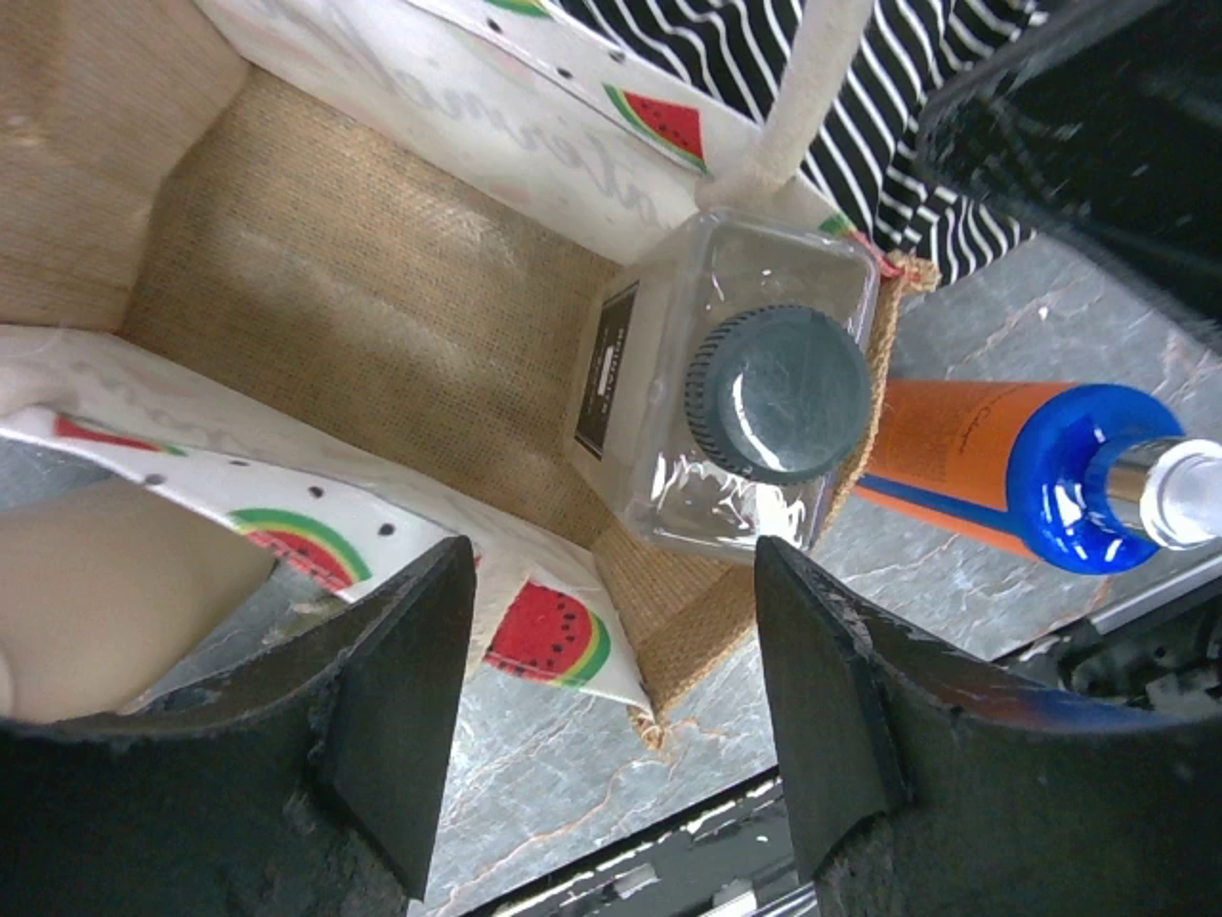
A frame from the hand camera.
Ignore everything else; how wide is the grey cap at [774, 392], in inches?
My estimate is 1.4 in.
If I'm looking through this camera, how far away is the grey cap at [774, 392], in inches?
Approximately 5.6 in.
